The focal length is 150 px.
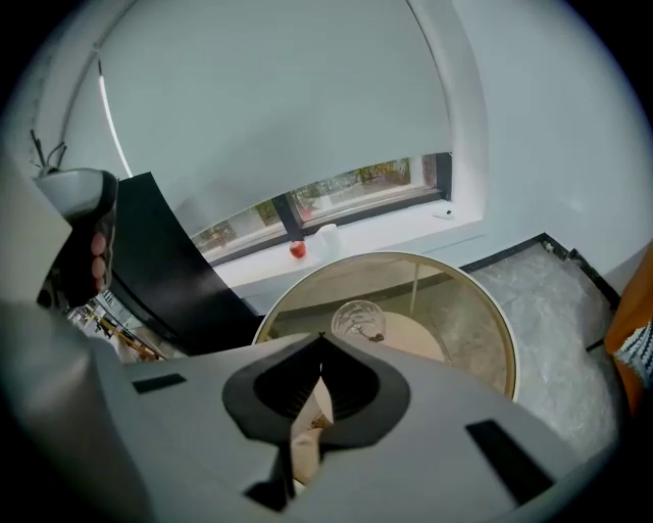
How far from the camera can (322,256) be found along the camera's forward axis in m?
0.673

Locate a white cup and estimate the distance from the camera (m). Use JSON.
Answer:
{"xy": [327, 234], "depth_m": 0.648}

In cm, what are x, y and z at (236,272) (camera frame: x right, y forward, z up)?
(-52.5, 82.1, -6.4)

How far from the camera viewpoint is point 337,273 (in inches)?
20.69

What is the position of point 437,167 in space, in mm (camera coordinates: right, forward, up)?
(622, 685, 531)

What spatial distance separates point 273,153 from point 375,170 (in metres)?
0.595

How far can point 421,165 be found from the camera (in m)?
0.799

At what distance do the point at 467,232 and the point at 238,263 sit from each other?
4.154 feet

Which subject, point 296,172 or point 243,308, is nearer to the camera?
point 296,172

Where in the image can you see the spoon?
(377, 337)

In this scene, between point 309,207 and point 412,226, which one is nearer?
point 412,226

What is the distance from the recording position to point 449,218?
596 millimetres

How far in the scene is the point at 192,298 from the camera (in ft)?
1.619

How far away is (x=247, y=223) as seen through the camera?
98.6 cm

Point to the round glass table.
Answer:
(499,317)

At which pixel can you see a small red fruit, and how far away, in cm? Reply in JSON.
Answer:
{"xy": [298, 248], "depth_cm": 69.9}

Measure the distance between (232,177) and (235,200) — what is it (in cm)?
11.2

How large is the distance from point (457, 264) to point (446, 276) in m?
0.506

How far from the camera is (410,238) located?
0.589m

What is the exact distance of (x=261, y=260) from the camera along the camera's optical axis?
822 mm

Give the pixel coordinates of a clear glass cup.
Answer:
[356, 319]
